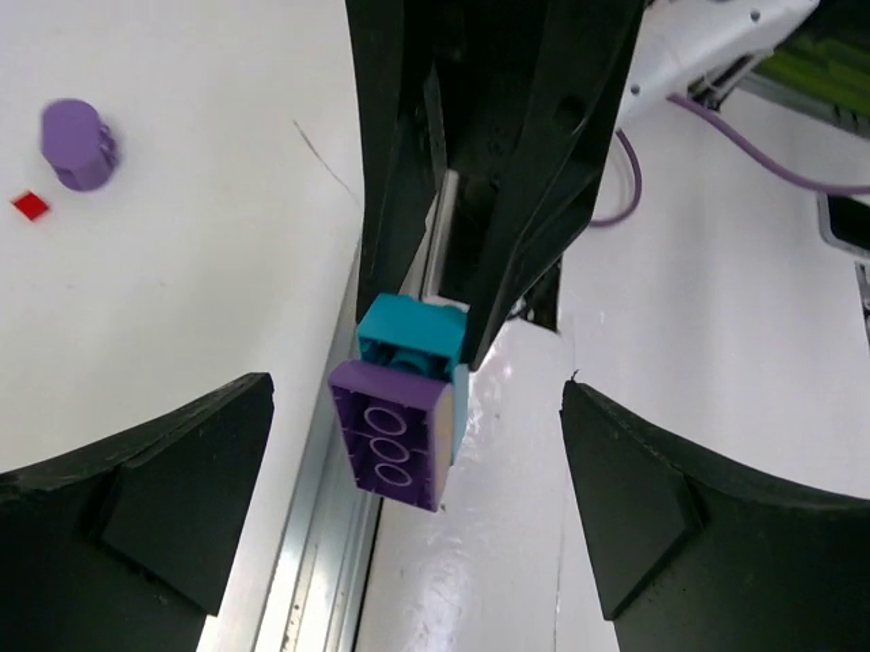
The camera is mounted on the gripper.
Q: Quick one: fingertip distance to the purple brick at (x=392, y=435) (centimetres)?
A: 2.2 centimetres.
